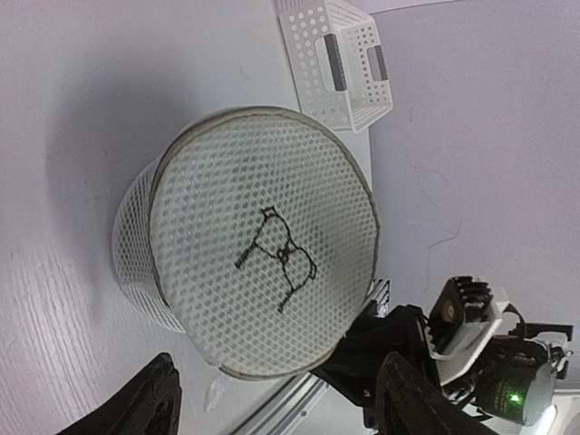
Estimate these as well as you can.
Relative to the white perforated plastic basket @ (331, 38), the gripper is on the left.
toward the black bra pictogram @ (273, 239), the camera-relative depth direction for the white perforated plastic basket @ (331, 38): closer
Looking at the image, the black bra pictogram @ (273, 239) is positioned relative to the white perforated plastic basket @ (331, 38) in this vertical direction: down.
